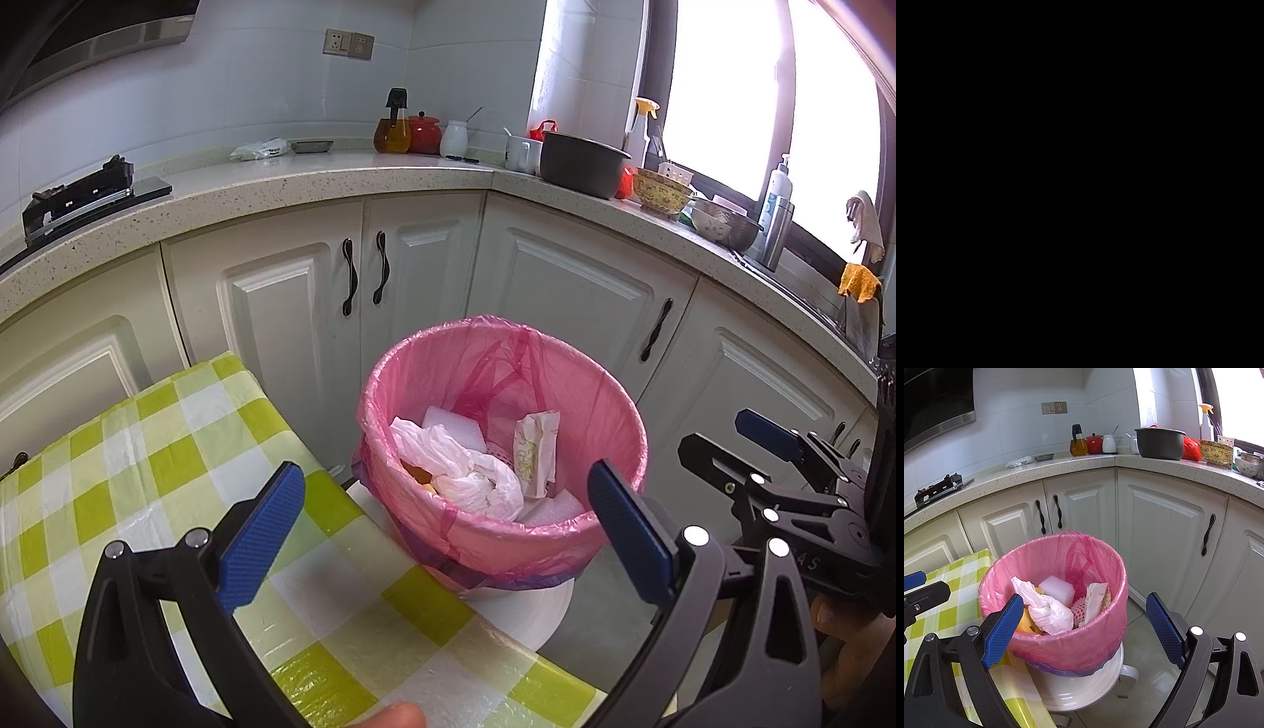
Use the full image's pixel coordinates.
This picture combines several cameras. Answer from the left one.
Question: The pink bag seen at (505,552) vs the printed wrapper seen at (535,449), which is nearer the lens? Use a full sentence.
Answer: The pink bag seen at (505,552) and the printed wrapper seen at (535,449) differ in depth, and the closer of them is the pink bag.

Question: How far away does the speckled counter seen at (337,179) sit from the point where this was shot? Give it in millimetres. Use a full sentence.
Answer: The range from the camera to the speckled counter seen at (337,179) is 373 mm.

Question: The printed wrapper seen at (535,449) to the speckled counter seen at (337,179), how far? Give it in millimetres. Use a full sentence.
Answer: The straight-line distance between the printed wrapper seen at (535,449) and the speckled counter seen at (337,179) is 397 mm.

